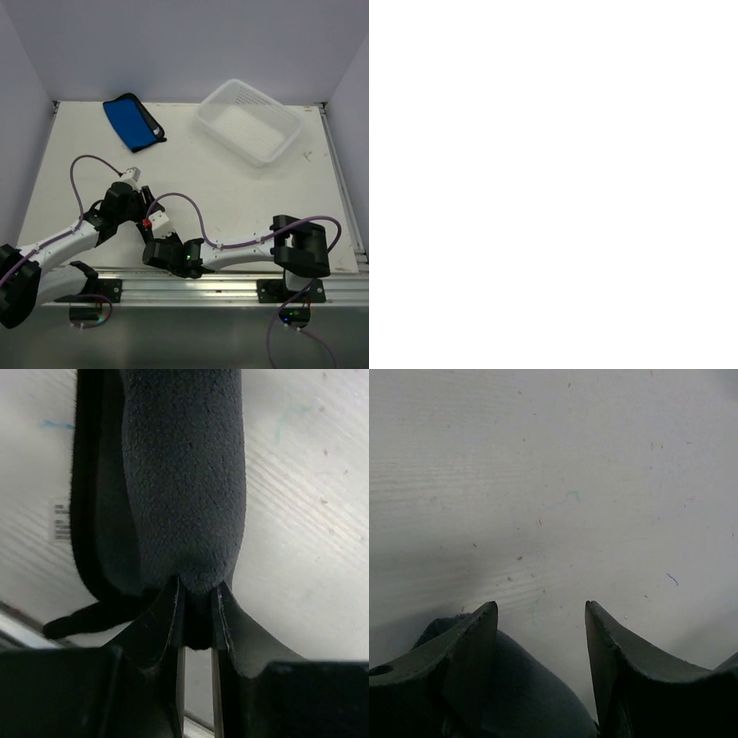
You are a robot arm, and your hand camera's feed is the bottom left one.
Which one's further back, the point at [25, 626] or the dark towel at [180, 451]?
=> The point at [25, 626].
What's the camera's distance to the point at [324, 472]?
=> 17.7 cm.
Please report the distance between the lens and the point at [80, 435].
=> 17.2 cm.
From this vantage point, how far off is the point at [152, 625]?
=> 9.6 cm.
Please compute the straight-line distance between the dark towel at [180, 451] and the point at [152, 625].
=> 5.6 cm.
